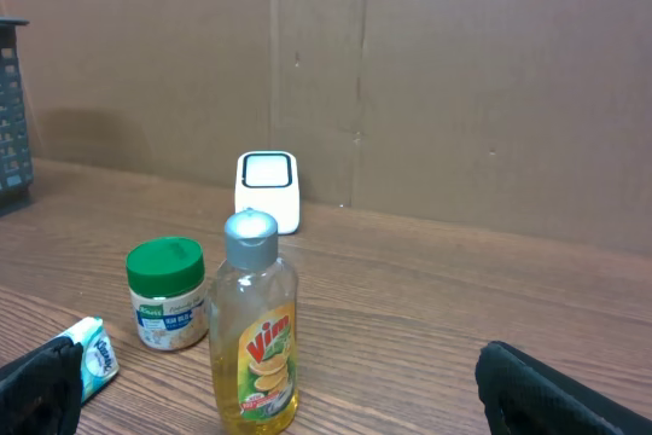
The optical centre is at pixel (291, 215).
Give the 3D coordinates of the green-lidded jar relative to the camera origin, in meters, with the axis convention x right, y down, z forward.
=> (-0.106, 0.041, 0.330)
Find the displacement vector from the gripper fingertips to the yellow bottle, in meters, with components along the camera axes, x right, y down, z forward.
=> (-0.022, 0.011, 0.133)
